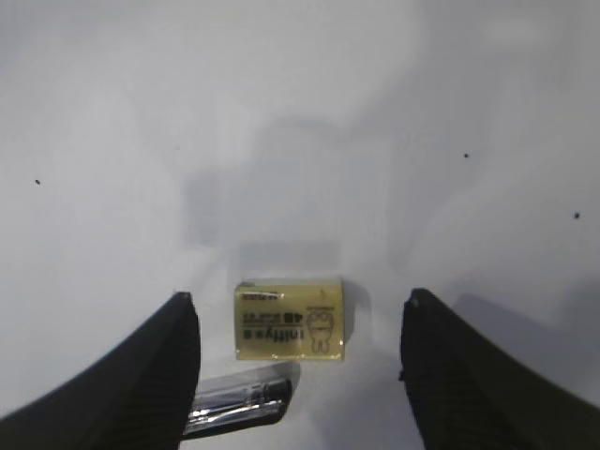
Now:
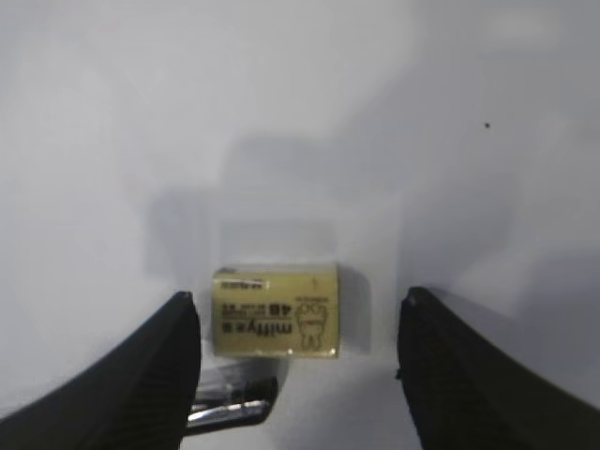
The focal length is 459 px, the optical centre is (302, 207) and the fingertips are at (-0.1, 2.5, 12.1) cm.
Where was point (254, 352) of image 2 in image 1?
[271, 357]
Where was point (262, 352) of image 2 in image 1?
[278, 356]
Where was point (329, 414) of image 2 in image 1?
[338, 414]
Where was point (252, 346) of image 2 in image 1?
[269, 351]
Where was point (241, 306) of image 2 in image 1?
[259, 315]
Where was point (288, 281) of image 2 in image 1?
[300, 292]
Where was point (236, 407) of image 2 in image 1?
[256, 407]
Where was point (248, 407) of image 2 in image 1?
[266, 407]
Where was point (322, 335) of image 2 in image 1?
[330, 340]
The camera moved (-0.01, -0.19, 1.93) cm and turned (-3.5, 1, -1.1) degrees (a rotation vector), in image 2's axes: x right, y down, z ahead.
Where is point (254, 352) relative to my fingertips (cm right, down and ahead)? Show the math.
Same point in image 1: (271, 357)
Lens distortion: small
Without the rotation = (271, 357) rotated by (3.5, -1, 1.1) degrees = (261, 326)
Parallax in y = 326 - 352 = -26 px
Pixels from centre = 326 - 207 = 119 px
Depth = (focal length * move down - pixels from centre * move ahead) / parallax = (459 * (-0.19) - 119 * 1.93) / (-26) = (-87.21 - 229.67) / (-26) = -316.88 / (-26) = 12.2 cm
Right of the camera = (x - centre x) * depth / focal length = (254 - 302) * 12.2 / 459 = -1.3 cm
Down from the camera = (y - centre y) * depth / focal length = (352 - 207) * 12.2 / 459 = 3.9 cm
From the fingertips = (right, down, depth) - fingertips = (-1.3, 3.9, 12.2) - (-0.1, 2.5, 12.1) = (-1.2, 1.4, 0.1) cm
Is that point where the fingertips would close? maybe
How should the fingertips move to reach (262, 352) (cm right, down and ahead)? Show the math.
Same point in image 1: (278, 356)
Lens distortion: small
Without the rotation = (278, 356) rotated by (3.5, -1, 1.1) degrees = (268, 325)
Parallax in y = 325 - 352 = -27 px
Pixels from centre = 325 - 207 = 118 px
Depth = (focal length * move down - pixels from centre * move ahead) / parallax = (459 * (-0.19) - 118 * 1.93) / (-27) = (-87.21 - 227.74) / (-27) = -314.95 / (-27) = 11.7 cm
Right of the camera = (x - centre x) * depth / focal length = (262 - 302) * 11.7 / 459 = -1.0 cm
Down from the camera = (y - centre y) * depth / focal length = (352 - 207) * 11.7 / 459 = 3.7 cm
From the fingertips = (right, down, depth) - fingertips = (-1.0, 3.7, 11.7) - (-0.1, 2.5, 12.1) = (-0.9, 1.2, -0.4) cm
Is that point where the fingertips would close? yes
